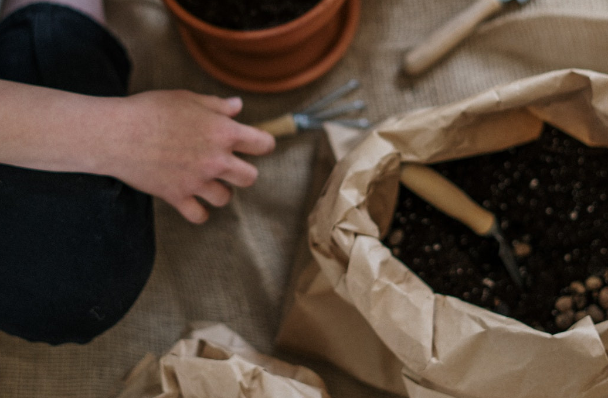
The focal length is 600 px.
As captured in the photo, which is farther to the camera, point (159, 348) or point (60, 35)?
point (159, 348)

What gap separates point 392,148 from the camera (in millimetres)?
604

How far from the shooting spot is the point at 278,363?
663mm

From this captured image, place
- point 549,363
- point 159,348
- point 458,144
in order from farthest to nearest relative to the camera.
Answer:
point 159,348 > point 458,144 > point 549,363

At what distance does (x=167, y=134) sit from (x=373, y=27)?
0.36 meters

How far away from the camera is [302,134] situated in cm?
81

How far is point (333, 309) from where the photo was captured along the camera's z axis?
684 millimetres

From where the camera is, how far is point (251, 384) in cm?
60

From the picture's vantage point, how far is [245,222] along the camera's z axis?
79 cm

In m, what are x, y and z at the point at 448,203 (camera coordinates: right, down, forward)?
(0.16, 0.01, 0.66)

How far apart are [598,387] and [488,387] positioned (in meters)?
0.09

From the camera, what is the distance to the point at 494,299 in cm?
69

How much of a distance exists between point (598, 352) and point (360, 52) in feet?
1.59

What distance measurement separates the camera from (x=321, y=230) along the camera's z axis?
1.98 ft

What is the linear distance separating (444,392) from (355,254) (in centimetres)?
17

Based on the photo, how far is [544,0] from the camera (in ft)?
2.57

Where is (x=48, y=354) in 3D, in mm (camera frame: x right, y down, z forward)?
(-322, 197, 749)

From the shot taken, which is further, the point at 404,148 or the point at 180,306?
the point at 180,306

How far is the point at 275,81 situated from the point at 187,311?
0.33 metres

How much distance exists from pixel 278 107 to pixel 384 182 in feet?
0.78

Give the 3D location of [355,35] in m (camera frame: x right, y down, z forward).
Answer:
(0.07, -0.23, 0.83)

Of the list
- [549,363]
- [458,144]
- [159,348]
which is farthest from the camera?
[159,348]

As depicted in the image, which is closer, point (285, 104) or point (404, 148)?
point (404, 148)
